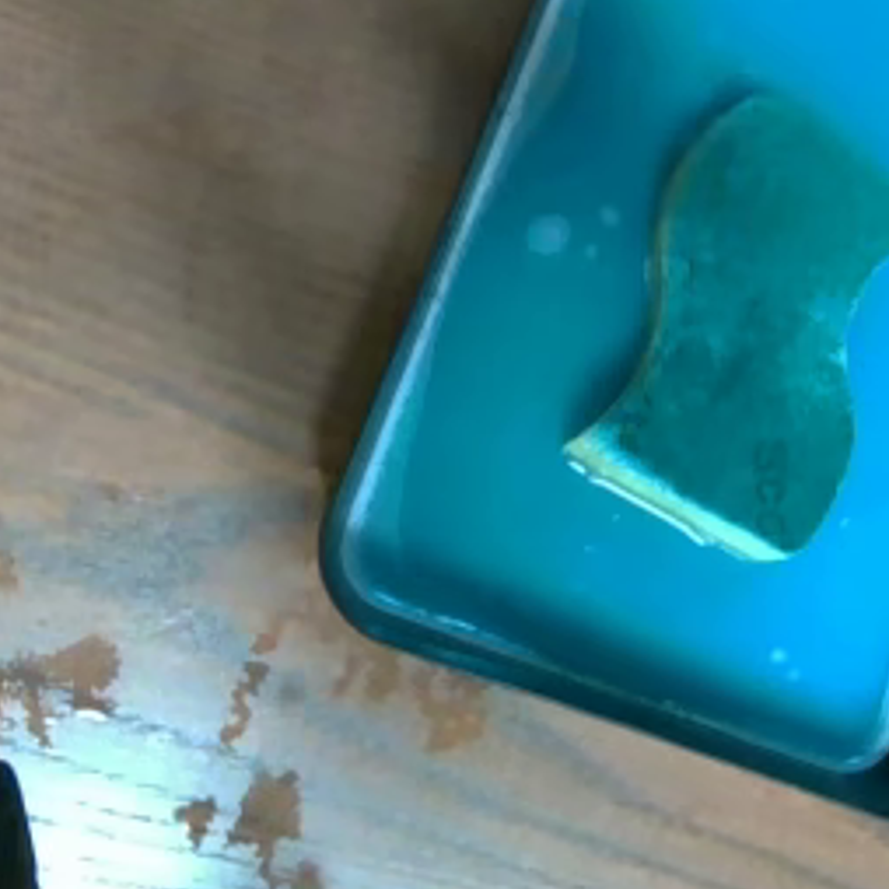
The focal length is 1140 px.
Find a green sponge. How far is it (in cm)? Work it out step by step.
Position in the image: (719, 442)
Edges: (681, 526), (832, 130)
Apparent span = √((832 - 681)² + (526 - 130)²) = 424 px
Real span ≈ 12.2 cm
Distance = focal length × real span / apparent span = 1140 × 12.2 / 424 = 32.8 cm
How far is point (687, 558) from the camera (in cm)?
32.3
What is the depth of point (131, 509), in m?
0.30
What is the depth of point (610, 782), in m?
0.32
